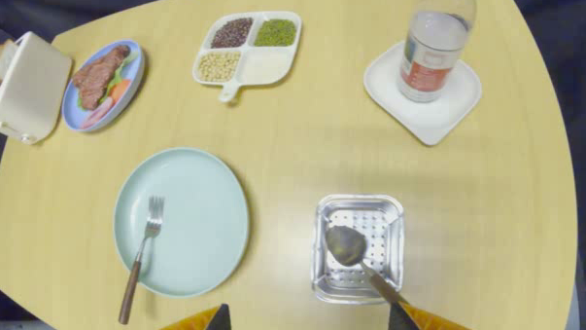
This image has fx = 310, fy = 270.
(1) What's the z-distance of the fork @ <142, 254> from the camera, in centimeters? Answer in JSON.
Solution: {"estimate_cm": 37.5}
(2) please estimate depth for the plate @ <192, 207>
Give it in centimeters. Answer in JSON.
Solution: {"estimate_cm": 38.5}
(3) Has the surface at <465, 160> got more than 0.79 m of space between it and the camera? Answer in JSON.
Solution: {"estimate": false}
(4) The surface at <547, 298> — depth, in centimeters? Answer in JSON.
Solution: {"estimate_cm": 25.7}
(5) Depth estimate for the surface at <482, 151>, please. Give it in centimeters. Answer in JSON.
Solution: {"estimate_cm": 34.1}
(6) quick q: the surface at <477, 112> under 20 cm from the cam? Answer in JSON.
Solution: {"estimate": false}
